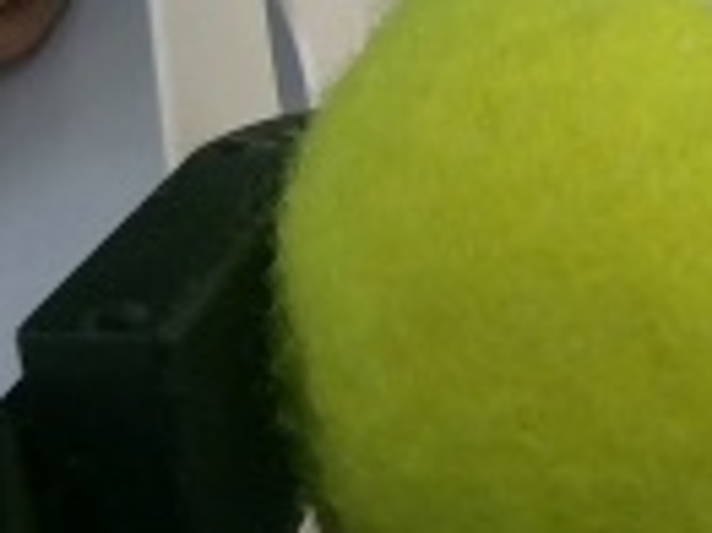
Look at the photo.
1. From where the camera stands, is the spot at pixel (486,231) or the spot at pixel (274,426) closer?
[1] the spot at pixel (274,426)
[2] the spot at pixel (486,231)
2
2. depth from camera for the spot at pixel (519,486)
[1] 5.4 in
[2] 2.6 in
2
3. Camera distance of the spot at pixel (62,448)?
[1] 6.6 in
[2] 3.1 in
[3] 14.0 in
2
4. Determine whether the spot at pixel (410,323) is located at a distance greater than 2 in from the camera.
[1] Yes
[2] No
1
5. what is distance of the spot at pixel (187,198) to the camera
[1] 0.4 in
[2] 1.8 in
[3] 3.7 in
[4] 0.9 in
3
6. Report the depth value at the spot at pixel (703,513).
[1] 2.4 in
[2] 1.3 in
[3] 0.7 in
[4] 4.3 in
1
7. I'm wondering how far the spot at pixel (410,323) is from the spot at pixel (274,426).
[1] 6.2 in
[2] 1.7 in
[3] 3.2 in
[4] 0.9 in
4
